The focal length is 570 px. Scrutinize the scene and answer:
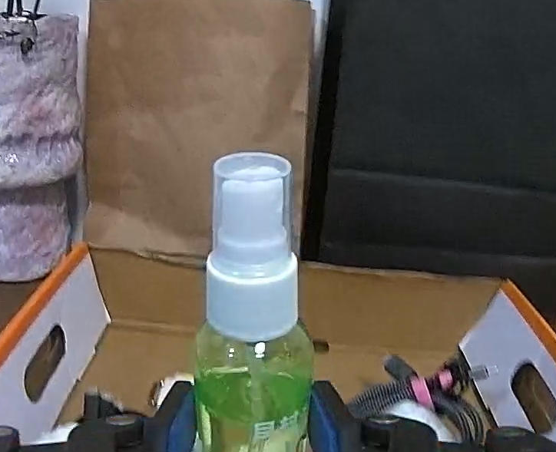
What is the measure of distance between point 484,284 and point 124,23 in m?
0.38

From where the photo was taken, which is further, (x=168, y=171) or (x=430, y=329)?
(x=168, y=171)

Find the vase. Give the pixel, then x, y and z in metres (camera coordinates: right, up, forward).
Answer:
[12,149], at (-0.220, 0.066, 0.441)

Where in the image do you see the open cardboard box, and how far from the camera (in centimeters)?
(104, 295), 42.7 centimeters

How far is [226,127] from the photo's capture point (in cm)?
50.0

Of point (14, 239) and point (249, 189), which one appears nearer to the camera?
point (249, 189)

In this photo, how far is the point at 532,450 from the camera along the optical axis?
8.8 centimetres

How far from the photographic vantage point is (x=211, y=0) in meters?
0.48

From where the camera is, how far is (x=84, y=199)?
0.56 meters

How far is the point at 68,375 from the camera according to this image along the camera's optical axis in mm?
347

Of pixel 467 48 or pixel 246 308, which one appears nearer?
pixel 246 308

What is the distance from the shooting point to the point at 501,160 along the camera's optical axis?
0.48 m

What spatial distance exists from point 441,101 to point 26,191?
366 millimetres

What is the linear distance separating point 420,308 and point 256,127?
0.690ft

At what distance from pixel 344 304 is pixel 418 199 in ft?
0.40

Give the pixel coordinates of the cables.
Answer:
(419, 402)

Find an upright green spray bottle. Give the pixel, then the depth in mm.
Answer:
(252, 417), 129 mm

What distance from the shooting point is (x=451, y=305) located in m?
0.43

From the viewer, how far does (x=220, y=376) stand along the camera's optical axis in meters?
0.13

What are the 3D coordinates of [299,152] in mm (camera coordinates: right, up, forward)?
(19, 66, 515)

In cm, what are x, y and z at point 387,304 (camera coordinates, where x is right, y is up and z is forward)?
(8.4, -5.9, 43.0)
